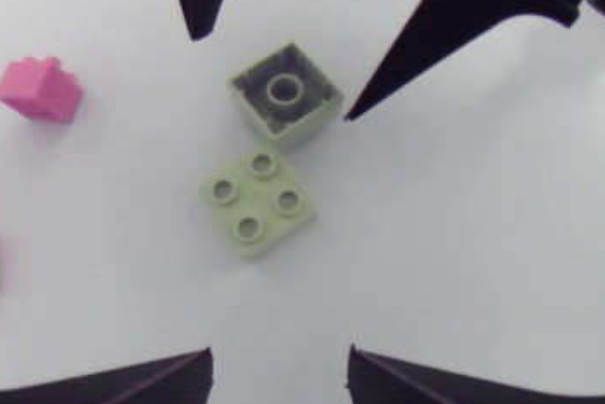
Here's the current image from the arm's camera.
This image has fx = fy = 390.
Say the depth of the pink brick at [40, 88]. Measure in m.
0.134 metres
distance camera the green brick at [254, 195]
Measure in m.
0.133 metres
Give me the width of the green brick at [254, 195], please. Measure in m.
0.031 metres
